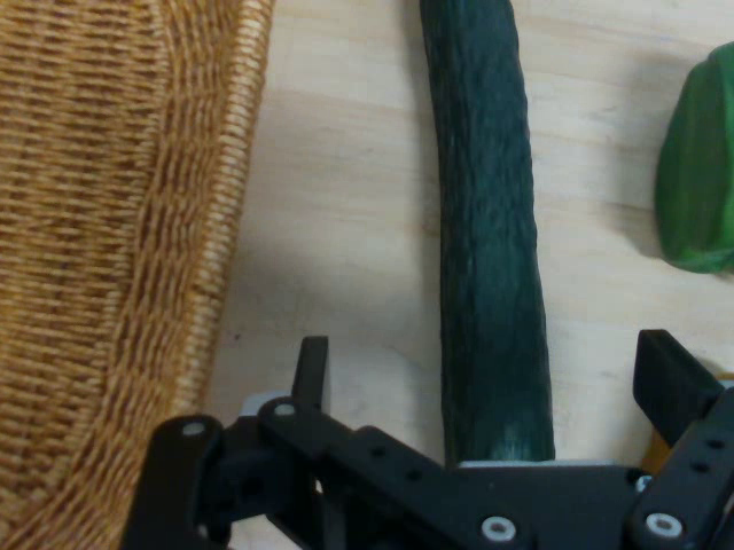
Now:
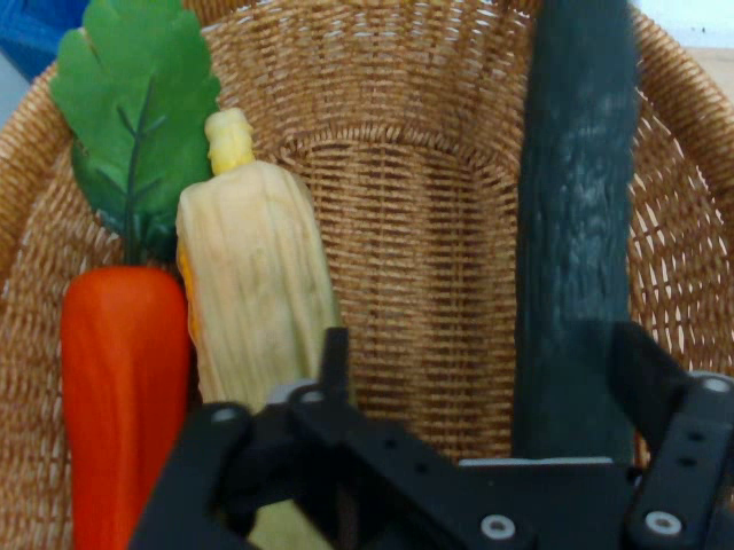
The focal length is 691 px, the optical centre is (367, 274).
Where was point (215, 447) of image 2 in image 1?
on the gripper
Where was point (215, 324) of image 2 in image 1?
out of view
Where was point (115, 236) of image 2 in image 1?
out of view
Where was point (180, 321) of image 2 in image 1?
out of view
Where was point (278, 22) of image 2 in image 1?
out of view
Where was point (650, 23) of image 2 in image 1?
out of view
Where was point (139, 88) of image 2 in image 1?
out of view
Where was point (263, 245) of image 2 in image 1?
out of view
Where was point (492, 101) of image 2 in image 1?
out of view
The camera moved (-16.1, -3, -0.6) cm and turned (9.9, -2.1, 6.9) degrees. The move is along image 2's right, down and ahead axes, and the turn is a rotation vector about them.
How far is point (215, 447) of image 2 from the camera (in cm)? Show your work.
Match in image 1: it moves with the camera, so can't triangulate
Depth by eye ≈ 12.2 cm
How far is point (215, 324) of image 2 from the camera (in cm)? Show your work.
Match in image 1: out of view, so can't triangulate
Depth by eye ≈ 23.1 cm
